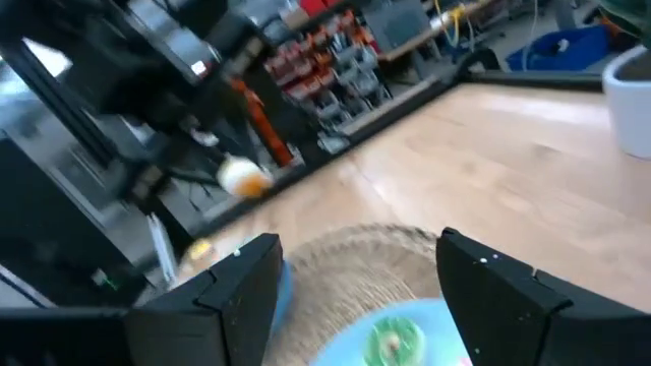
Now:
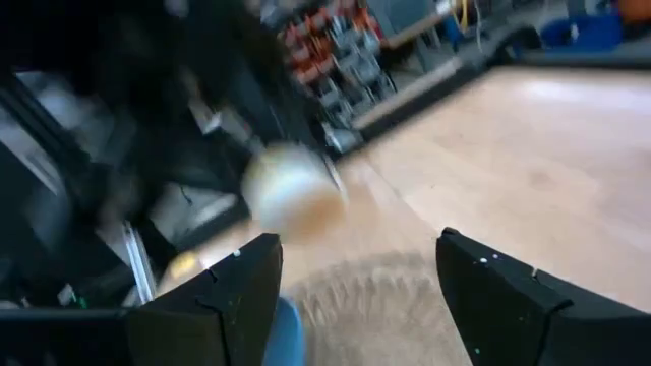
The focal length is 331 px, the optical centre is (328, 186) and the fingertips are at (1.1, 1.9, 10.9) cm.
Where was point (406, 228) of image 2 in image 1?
[375, 209]
